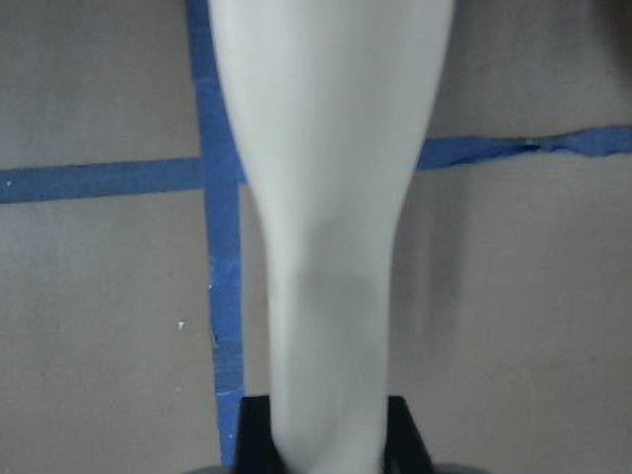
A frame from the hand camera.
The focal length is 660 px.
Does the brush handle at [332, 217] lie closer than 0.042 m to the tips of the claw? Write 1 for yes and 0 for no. 0
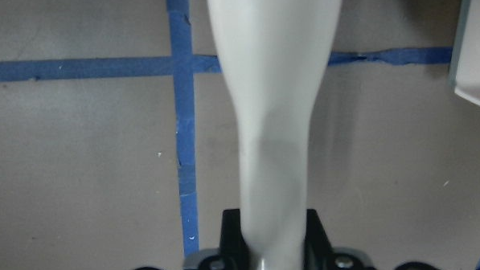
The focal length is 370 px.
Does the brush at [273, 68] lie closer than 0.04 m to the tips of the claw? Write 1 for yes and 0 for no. 0
